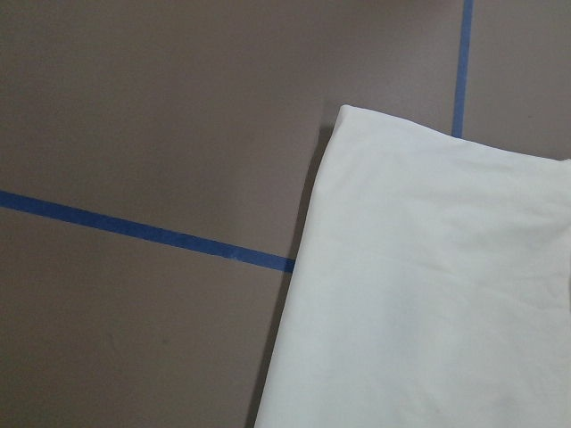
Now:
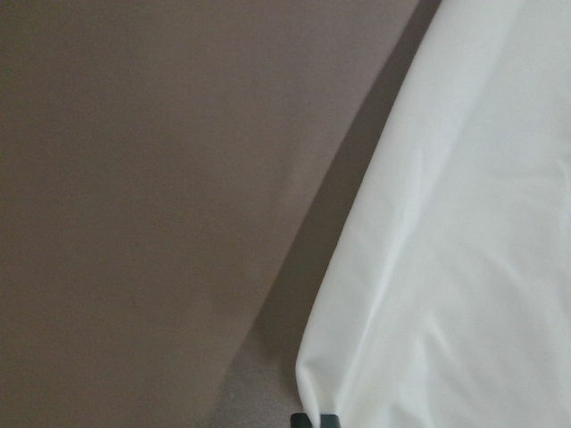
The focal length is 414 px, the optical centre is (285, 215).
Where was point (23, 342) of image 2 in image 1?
out of view
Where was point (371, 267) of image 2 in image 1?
out of view
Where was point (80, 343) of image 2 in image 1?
out of view
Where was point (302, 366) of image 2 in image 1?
out of view
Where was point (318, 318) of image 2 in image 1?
out of view
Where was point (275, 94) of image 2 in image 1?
out of view
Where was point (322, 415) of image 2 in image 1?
out of view
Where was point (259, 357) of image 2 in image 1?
out of view
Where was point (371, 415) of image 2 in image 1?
out of view
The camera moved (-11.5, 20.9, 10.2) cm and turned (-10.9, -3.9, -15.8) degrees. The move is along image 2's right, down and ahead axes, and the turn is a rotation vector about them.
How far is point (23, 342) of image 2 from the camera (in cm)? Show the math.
In image 1: out of view, so can't triangulate
Estimated depth ≈ 16.7 cm
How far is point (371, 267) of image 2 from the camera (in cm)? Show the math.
In image 1: out of view, so can't triangulate
Estimated depth ≈ 18.1 cm
